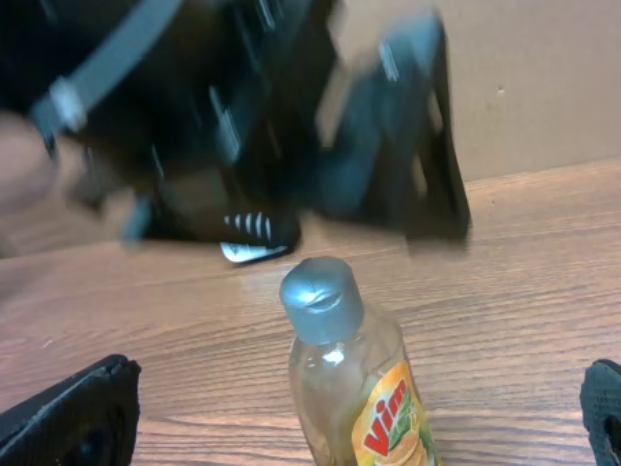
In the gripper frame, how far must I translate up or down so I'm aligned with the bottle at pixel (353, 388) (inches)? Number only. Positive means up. -2.8
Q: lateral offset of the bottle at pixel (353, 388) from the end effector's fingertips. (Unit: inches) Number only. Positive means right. -0.3
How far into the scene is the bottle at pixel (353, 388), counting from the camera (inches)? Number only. 7.3
